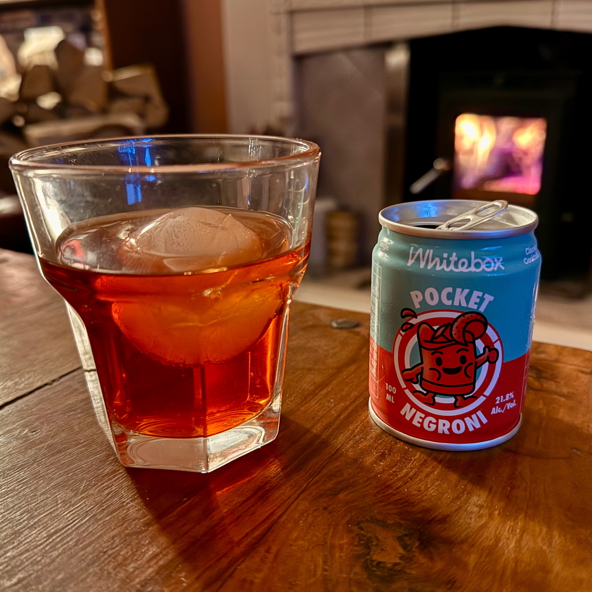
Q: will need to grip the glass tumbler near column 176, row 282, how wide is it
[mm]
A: 101
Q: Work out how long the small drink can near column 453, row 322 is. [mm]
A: 74
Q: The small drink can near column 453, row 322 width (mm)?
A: 48
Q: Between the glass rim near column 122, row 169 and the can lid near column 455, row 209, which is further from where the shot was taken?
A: can lid
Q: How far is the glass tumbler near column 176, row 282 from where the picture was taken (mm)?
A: 265
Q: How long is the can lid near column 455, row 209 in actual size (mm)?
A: 52
